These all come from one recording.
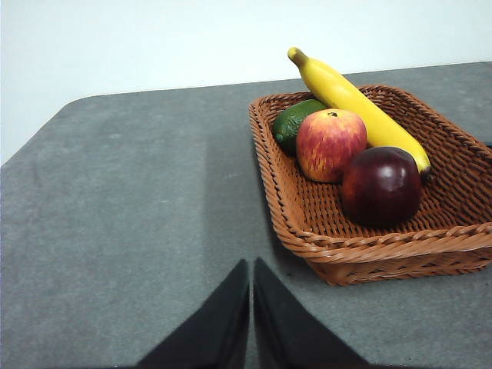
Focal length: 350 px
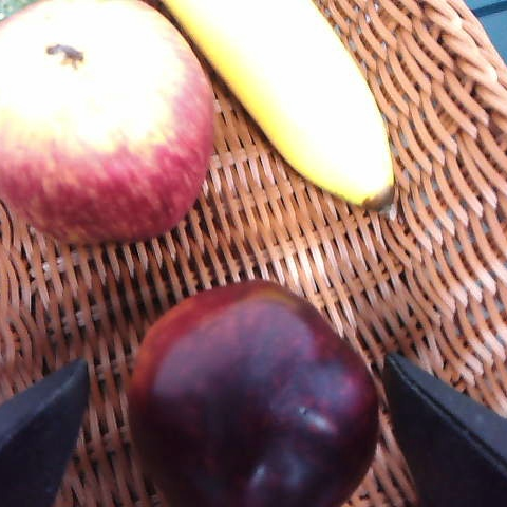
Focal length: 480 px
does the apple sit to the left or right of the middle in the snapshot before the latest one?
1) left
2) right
2
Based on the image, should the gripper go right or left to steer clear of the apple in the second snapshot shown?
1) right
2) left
1
